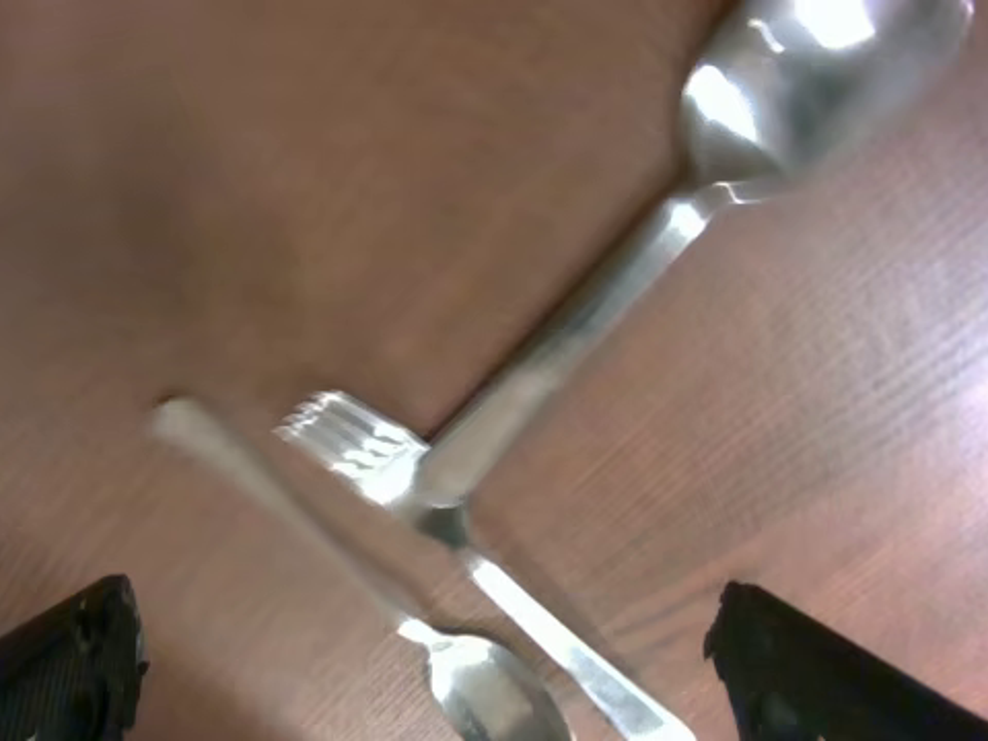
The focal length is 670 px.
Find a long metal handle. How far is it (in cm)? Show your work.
Location: (470, 445)
Edge pixels: (421, 500), (706, 188)
Apparent span = sqrt((706 - 421)^2 + (500 - 188)^2) = 423 px
Real span ≈ 13.3 cm
Depth = focal length * real span / apparent span = 670 * 13.3 / 423 = 21.1 cm
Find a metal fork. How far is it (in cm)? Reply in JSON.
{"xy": [371, 451], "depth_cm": 22.9}
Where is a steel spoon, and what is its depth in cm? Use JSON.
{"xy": [495, 698], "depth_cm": 24.9}
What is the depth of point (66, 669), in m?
0.076
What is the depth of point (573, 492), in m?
0.221
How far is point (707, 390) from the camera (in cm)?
20.5
